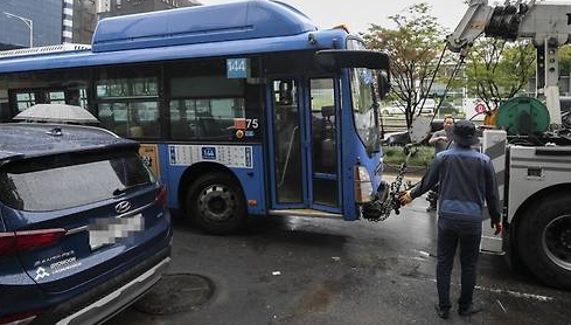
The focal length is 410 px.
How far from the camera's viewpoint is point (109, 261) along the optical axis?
3054mm

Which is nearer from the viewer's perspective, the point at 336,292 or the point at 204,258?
the point at 336,292

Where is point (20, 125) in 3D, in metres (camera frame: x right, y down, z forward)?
(-2.42, -0.34, 3.85)

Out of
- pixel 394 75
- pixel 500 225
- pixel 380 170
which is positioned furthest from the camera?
pixel 394 75

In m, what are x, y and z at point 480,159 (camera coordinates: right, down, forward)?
(1.77, -0.03, 3.71)

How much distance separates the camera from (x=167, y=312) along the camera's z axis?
391 cm

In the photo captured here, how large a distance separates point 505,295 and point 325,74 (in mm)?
3313

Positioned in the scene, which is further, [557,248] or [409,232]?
[409,232]

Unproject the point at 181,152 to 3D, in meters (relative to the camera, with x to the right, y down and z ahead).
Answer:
(-1.56, -0.15, 6.27)

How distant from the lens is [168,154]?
20.9 feet

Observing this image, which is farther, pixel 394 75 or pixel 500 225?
pixel 394 75

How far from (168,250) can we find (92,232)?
0.97 m

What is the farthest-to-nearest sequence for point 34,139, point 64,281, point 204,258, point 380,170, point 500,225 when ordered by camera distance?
point 380,170
point 204,258
point 500,225
point 34,139
point 64,281

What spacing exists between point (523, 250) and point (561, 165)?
995mm

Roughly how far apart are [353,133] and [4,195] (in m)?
3.84

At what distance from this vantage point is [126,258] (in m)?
3.24

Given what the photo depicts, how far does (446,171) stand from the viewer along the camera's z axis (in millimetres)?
3818

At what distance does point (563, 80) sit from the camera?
835 inches

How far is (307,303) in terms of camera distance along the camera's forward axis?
4091mm

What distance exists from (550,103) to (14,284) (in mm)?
6376

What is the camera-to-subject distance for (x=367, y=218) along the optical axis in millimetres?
5576

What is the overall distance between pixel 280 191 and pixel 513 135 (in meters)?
3.13

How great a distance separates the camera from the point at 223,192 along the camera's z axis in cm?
615
